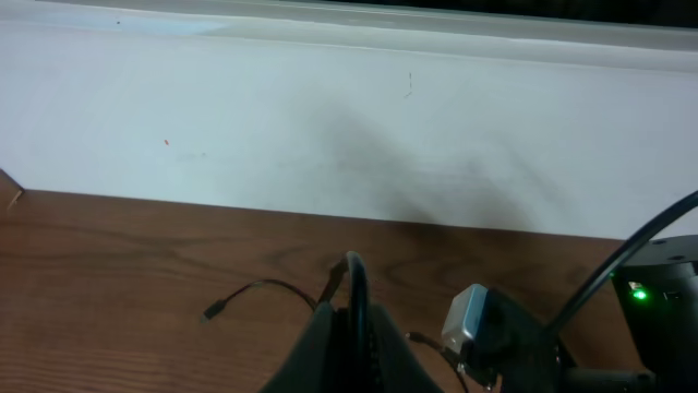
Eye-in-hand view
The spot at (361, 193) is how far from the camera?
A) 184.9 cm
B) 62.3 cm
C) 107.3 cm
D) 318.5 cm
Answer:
B)
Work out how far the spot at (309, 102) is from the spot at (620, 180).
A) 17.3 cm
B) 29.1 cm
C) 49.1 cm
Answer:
C)
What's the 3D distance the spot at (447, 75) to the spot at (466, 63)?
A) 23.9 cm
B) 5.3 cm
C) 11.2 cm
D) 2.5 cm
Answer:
D)
